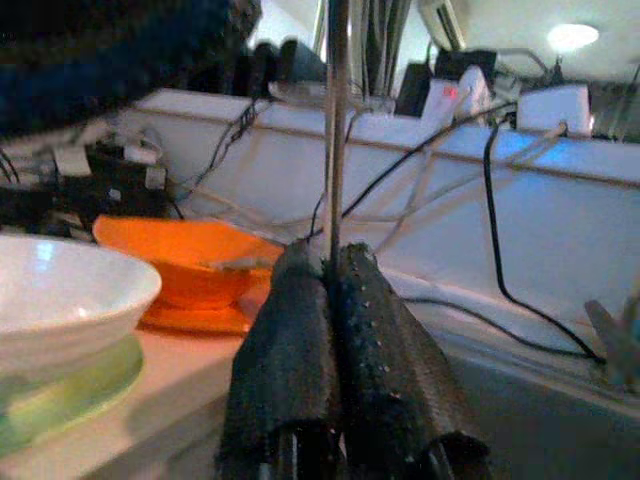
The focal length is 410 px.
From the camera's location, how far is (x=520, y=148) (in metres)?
0.433

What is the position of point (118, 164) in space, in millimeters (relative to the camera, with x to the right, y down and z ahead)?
(-318, -111, 626)

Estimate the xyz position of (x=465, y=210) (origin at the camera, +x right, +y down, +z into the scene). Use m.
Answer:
(0.175, -0.029, 0.477)

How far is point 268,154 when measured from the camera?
0.606 metres

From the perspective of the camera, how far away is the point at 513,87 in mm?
519

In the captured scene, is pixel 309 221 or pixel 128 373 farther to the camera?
pixel 309 221

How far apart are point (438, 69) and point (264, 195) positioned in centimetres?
30.5

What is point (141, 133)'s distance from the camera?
2.420 ft

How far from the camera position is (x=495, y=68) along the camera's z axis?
505 millimetres

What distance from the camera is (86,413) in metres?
0.200

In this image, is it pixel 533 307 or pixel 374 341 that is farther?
pixel 533 307

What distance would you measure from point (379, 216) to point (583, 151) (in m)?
0.236

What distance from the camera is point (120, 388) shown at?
22.1cm

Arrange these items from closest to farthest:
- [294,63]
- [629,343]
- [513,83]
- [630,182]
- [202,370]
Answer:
[202,370], [629,343], [630,182], [513,83], [294,63]

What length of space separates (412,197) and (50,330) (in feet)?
1.366

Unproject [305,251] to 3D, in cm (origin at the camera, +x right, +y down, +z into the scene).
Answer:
(-0.3, 0.4, 9.0)

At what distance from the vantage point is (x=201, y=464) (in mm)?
203

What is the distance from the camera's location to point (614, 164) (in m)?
0.403

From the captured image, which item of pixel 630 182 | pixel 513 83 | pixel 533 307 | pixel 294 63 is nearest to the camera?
pixel 630 182

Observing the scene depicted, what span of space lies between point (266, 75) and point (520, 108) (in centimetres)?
40.7

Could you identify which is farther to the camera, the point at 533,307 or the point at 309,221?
the point at 309,221

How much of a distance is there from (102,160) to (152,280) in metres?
0.477

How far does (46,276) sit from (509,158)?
17.45 inches
